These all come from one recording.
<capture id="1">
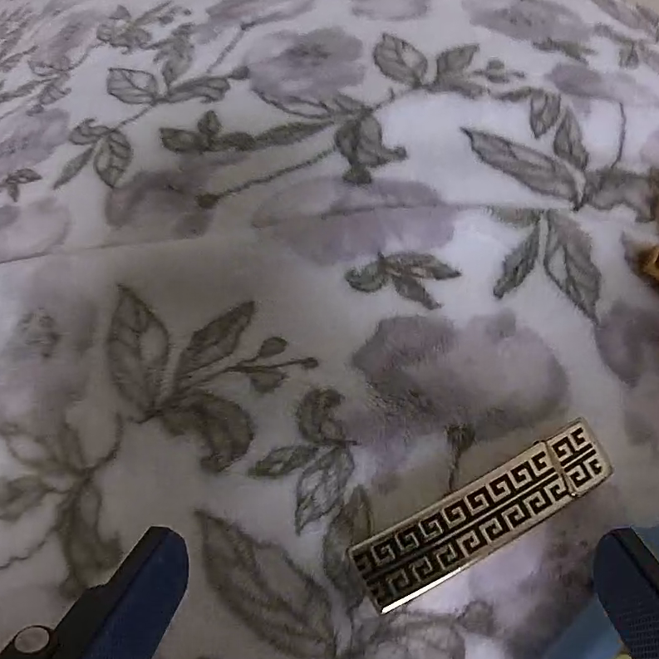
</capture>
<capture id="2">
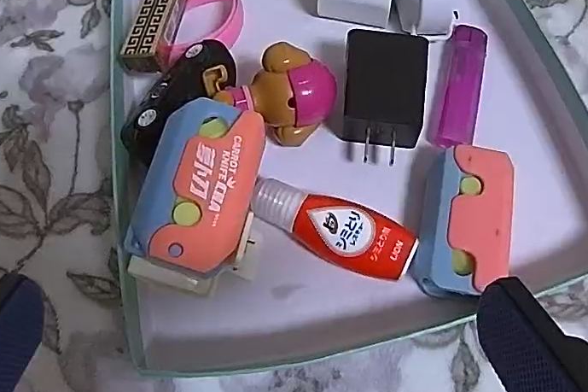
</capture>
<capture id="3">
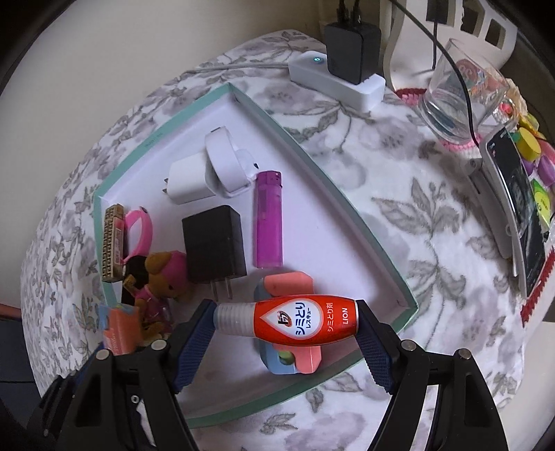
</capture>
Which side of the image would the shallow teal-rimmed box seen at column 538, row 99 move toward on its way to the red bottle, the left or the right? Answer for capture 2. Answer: Left.
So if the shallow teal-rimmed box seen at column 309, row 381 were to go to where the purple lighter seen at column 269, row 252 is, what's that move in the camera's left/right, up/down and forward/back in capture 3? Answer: Left 2.7 cm, up 8.5 cm and forward 3.5 cm.
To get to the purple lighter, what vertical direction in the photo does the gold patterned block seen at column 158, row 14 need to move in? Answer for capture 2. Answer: Down.
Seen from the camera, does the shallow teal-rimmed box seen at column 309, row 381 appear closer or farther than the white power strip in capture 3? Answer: Closer.
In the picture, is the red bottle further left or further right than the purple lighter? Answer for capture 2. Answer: Left.
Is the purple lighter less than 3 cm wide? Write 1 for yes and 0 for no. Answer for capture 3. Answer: 1
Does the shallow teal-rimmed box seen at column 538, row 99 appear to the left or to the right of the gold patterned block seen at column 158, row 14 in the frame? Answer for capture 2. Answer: Right.
